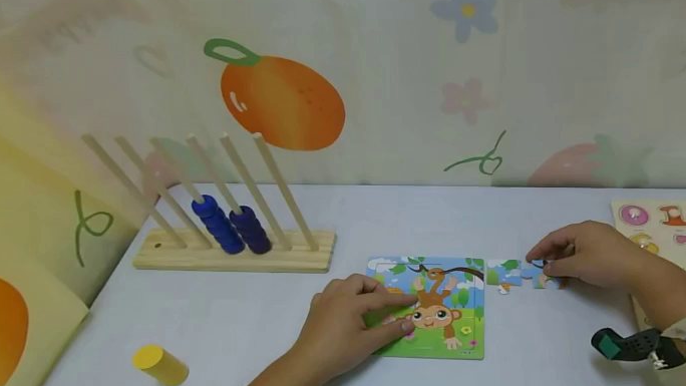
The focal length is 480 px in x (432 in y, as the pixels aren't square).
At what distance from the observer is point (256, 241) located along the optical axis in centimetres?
64.8

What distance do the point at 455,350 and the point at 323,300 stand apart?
160 millimetres

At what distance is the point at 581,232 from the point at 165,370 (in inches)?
19.02

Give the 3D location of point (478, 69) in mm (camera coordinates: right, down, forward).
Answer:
(152, -154, 542)

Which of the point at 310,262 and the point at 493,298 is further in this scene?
the point at 310,262

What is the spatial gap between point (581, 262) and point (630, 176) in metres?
0.231

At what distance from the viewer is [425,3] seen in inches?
19.64

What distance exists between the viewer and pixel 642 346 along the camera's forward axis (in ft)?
1.296

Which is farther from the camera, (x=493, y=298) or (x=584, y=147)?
(x=584, y=147)

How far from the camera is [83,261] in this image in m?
0.686

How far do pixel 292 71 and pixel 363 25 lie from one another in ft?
0.347

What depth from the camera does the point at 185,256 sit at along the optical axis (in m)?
0.687

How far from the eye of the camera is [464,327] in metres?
0.523

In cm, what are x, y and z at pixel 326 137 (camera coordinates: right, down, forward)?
(-2.0, -8.2, 67.3)

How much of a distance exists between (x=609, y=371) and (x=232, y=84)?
57.5cm

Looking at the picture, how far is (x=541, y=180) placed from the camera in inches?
26.52

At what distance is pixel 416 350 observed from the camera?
517mm

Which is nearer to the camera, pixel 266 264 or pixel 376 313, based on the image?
pixel 376 313

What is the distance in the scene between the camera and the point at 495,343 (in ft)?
1.650

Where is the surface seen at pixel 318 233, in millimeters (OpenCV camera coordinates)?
(-32, 62, 674)

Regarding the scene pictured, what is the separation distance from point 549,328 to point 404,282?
181 mm
